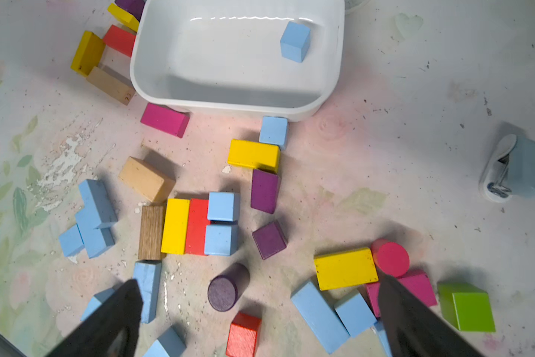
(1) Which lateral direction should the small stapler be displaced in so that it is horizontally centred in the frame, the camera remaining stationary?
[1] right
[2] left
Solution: 2
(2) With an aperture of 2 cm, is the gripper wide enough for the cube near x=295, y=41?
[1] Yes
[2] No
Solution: 2
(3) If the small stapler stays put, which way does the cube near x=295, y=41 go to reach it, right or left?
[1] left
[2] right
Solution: 2
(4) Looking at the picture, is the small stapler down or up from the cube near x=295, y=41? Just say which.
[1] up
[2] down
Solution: 2
